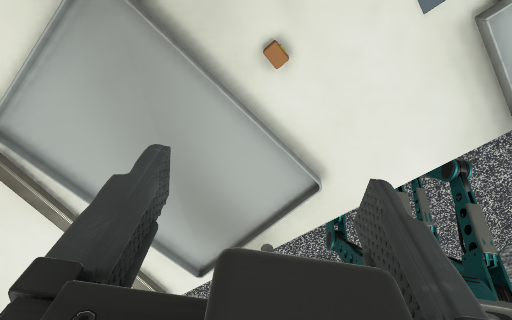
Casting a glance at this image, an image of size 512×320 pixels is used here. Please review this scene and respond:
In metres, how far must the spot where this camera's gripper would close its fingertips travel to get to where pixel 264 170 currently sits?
0.344

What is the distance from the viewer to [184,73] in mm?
435

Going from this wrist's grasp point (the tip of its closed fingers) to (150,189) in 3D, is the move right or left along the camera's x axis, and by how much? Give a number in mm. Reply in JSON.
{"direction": "left", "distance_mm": 44}

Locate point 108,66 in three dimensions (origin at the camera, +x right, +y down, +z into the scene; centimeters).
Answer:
(-20.1, -12.7, 43.5)

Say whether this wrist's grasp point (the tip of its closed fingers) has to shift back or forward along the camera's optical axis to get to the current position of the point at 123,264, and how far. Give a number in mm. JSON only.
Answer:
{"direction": "back", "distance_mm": 51}

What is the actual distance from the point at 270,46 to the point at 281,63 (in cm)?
2.5

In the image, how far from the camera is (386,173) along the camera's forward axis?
501mm

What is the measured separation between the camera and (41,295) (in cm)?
7.4

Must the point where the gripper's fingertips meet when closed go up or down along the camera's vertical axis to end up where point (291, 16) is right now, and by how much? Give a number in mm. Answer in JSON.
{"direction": "up", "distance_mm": 193}

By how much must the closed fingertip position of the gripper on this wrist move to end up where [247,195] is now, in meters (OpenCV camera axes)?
(-0.019, 0.045, 0.368)

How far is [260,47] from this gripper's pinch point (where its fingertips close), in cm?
30.7

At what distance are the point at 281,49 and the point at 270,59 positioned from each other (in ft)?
0.060

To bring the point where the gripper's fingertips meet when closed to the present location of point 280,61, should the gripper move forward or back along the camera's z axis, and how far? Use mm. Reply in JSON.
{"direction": "forward", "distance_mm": 254}

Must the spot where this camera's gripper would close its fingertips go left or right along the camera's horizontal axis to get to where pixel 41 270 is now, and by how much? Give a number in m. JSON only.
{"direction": "left", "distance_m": 0.058}

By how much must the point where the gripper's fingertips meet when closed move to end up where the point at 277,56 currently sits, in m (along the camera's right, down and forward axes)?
(0.022, -0.145, 0.251)

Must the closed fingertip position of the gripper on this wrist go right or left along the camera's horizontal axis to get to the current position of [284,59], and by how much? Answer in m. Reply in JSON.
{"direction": "right", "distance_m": 0.031}

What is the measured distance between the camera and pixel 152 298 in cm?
6.8

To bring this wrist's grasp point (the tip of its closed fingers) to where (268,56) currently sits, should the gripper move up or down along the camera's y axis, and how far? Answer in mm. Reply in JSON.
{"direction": "up", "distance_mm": 145}

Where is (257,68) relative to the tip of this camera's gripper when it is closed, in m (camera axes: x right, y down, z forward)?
(-0.003, -0.137, 0.275)
